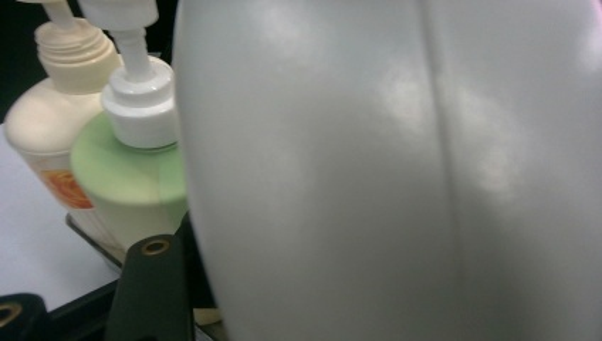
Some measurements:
What depth would a depth sensor at the camera report for the green bottle?
Answer: 5.2 in
Which one is less deep in the scene, the surface at (77, 71) or the surface at (24, 243)?
Answer: The surface at (77, 71)
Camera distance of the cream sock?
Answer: I can't find the cream sock in this picture.
How far off is the surface at (77, 225) from whoever took this picture?
Answer: 9.2 in
